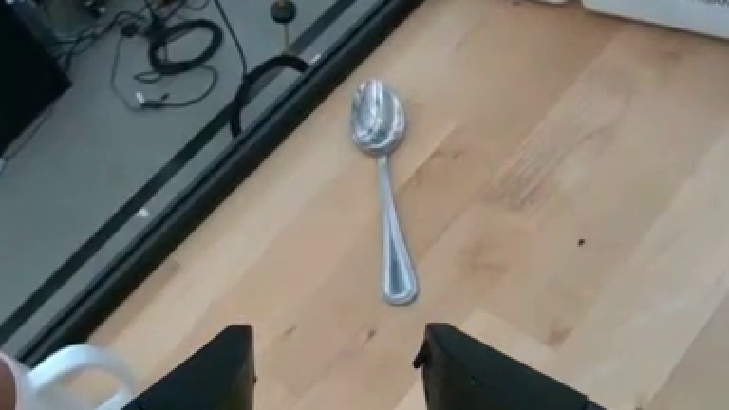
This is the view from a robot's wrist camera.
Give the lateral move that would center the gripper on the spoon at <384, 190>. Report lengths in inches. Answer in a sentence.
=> The lateral move that lines the hand up with the spoon at <384, 190> is 2.3 in to the right.
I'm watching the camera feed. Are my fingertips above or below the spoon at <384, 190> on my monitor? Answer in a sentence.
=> The fingertips appear below the spoon at <384, 190> in the picture.
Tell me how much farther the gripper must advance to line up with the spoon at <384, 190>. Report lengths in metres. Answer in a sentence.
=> For the fingertips to be even with the spoon at <384, 190>, the arm must advance 0.304 m.
